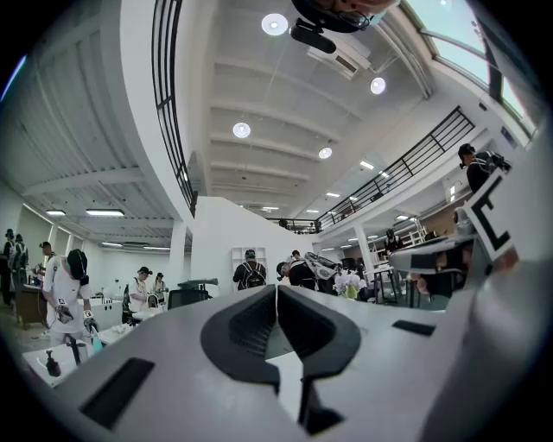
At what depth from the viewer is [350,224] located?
5.410m

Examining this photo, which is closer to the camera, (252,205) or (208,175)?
(208,175)

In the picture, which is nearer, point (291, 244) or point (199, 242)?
point (199, 242)

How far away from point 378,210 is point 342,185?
4.108 meters

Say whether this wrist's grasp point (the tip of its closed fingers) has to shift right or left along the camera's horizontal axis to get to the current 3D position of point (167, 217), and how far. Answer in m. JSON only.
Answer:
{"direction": "left", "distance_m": 3.028}

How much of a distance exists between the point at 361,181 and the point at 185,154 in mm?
9620

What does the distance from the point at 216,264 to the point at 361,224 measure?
5.756 metres

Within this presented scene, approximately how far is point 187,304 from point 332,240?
7414 millimetres

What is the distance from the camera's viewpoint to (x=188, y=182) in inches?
138.49

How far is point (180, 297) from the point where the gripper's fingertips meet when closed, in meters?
1.874

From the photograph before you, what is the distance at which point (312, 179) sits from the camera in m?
8.213

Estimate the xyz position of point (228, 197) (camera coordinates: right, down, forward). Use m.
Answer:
(-3.299, -1.602, 8.745)

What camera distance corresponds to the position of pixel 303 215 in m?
11.134

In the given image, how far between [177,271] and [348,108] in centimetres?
787.2

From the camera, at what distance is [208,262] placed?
11.314ft

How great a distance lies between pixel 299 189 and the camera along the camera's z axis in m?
9.360

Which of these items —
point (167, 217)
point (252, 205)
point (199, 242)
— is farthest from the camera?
point (252, 205)

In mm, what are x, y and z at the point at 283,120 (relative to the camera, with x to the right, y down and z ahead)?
(325, -4003, 4470)

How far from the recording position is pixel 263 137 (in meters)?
5.438

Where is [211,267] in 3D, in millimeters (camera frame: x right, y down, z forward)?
(-1860, 1365, 3422)

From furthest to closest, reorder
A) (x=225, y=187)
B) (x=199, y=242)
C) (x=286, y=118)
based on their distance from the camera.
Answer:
(x=225, y=187) > (x=286, y=118) > (x=199, y=242)

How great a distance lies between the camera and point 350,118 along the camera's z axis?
14.967ft

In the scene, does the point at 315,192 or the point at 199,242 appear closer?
the point at 199,242

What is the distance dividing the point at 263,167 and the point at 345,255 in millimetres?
9080

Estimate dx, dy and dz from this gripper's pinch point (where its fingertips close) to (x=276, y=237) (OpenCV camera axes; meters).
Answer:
(0.003, 0.573, 4.433)

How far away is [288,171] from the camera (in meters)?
7.644

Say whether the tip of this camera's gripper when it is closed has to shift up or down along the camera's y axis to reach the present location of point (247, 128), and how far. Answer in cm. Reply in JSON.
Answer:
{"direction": "up", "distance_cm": 299.0}
